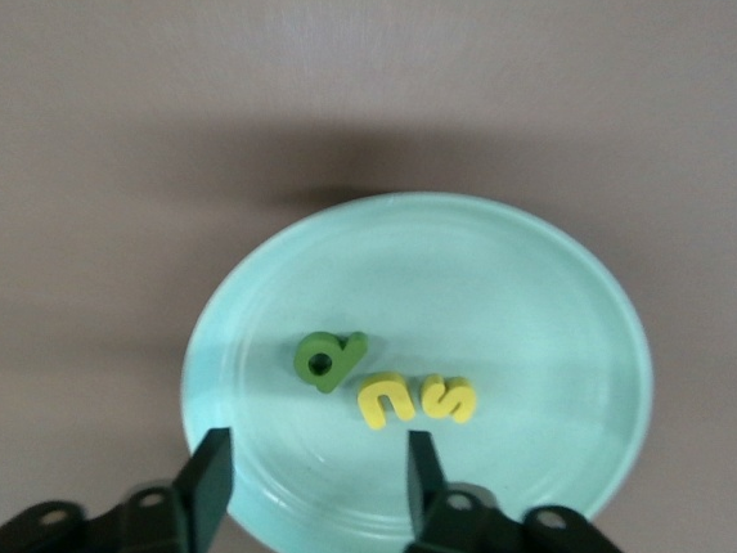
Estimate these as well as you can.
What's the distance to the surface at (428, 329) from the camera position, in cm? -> around 22.3 centimetres
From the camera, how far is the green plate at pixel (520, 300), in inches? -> around 8.5 inches
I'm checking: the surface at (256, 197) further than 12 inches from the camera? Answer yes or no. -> no
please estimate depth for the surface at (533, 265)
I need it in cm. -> around 20.8 centimetres
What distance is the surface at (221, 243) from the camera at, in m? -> around 0.213 metres
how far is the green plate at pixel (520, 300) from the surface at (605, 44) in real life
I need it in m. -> around 0.104 metres
